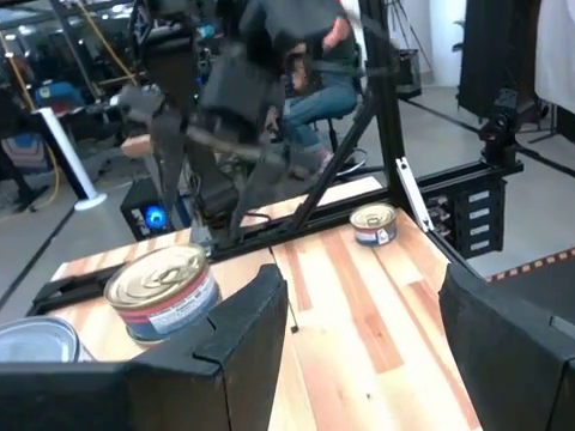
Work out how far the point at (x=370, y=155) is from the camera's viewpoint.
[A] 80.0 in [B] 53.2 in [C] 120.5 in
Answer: C
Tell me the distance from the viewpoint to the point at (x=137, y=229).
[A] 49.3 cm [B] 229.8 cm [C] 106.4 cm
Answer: B
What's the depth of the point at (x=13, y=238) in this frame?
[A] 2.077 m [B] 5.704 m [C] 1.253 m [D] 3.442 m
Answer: D
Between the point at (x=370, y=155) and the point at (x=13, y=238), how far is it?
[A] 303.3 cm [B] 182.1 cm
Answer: A
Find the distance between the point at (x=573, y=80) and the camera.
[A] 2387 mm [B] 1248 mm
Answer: A
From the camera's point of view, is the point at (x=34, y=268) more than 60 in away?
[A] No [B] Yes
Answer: B
